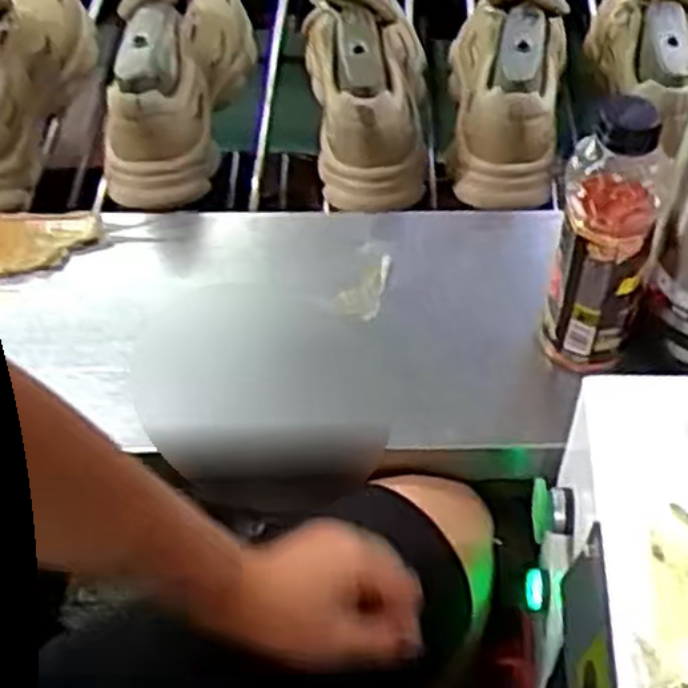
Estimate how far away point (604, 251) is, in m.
0.64
